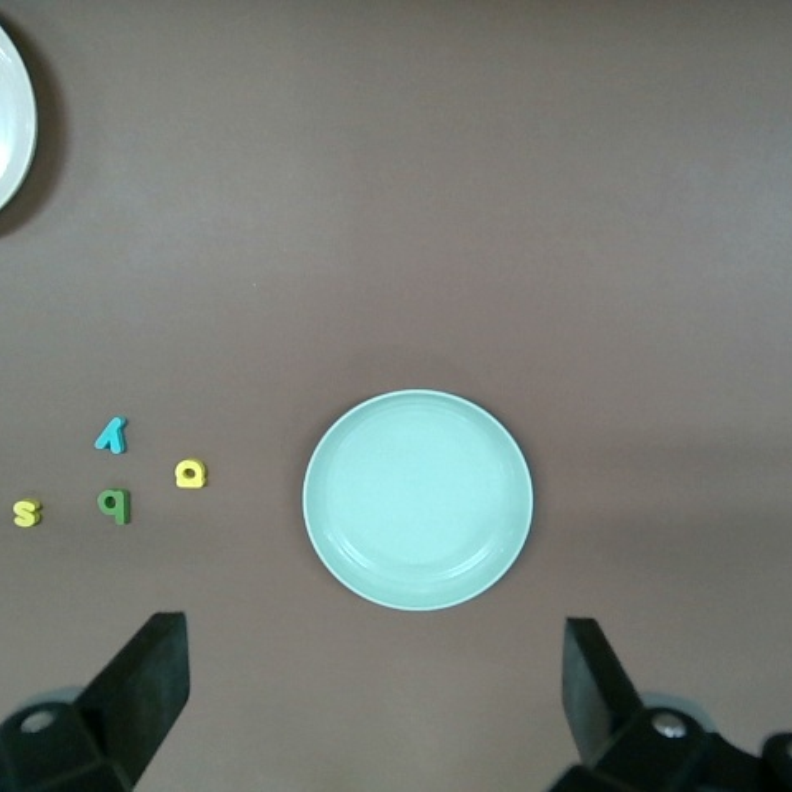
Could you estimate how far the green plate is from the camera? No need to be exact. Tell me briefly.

Estimated at 57 centimetres.

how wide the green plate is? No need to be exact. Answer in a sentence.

I'd say 20 centimetres.

